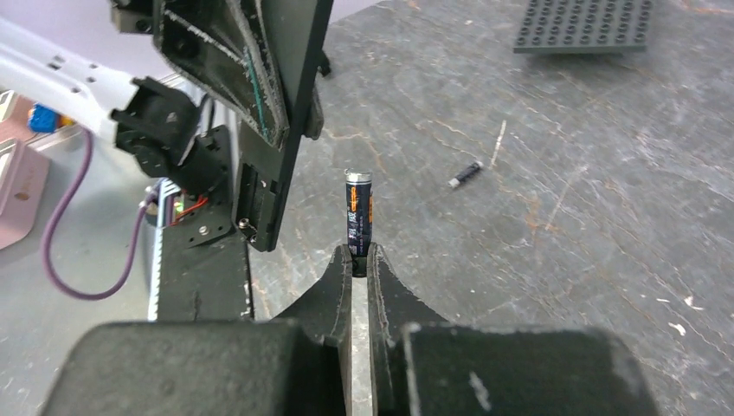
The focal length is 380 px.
Depth of the point at (297, 180) from the viewer?
Looks like 18.7 inches.

Could you estimate how far the point at (424, 74) is from the camera?
That's 20.0 inches.

Any idea how far the grey studded plate located at (581, 26) is from the point at (162, 262)?
About 22.0 inches, straight-line.

Please compare the point at (636, 94) and the point at (627, 231) and say which is nearer to the camera.
Closer: the point at (627, 231)

am i right that the point at (162, 262) is further from camera than the point at (626, 224)
True or false?
True

Who is nearer to the camera, the point at (562, 293) or the grey studded plate located at (581, 26)?
The nearer one is the point at (562, 293).

How much distance lies between the point at (636, 94) and the point at (626, 224), point to point?
It comes to 6.4 inches.

